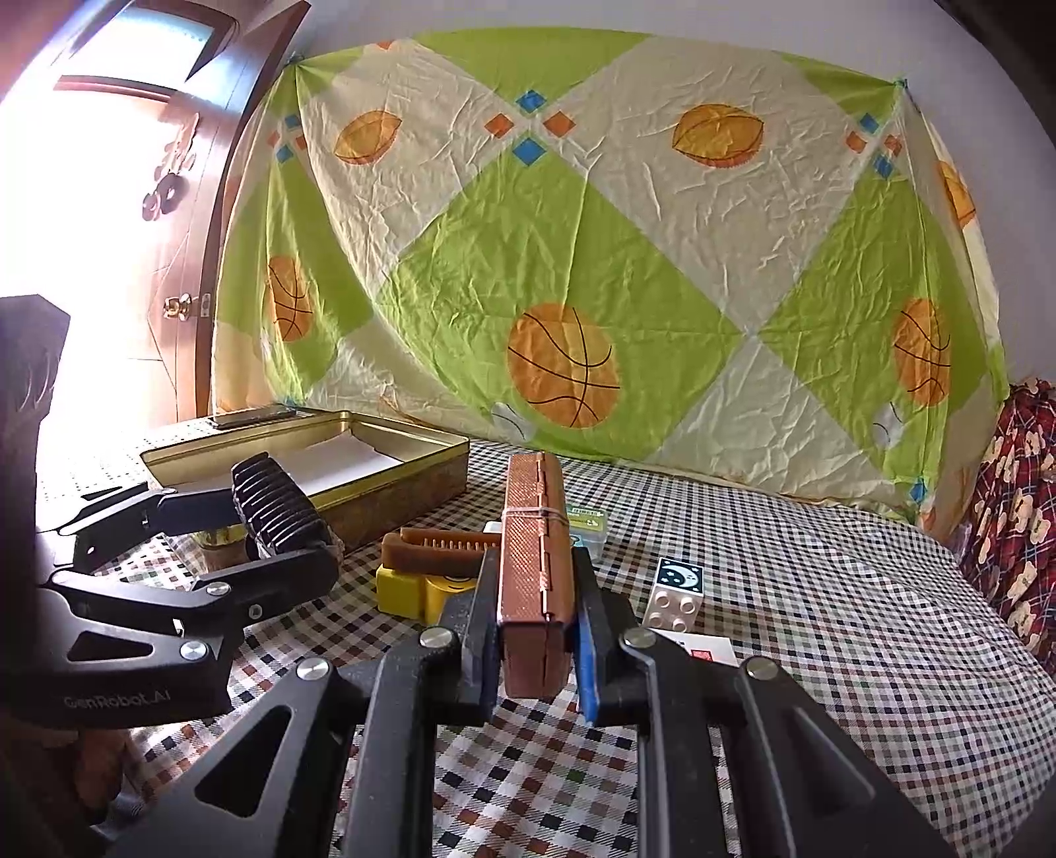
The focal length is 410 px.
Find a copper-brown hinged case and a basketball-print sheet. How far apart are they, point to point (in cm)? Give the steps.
Copper-brown hinged case: pixel (532, 575), depth ≈ 9.5 cm
Basketball-print sheet: pixel (594, 264), depth ≈ 47.4 cm
Gap across the image ≈ 28.2 cm
Depth gap = 47.4 - 9.5 = 37.9 cm
Straight-line distance = √(gap across the image² + depth gap²) = √(28.2² + 37.9²) = 47.2 cm
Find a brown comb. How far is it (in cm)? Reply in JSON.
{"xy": [443, 548], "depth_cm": 20.4}
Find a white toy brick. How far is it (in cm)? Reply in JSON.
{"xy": [674, 601], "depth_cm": 21.7}
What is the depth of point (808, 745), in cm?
4.4
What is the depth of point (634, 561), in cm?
30.5
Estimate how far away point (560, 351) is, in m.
0.511
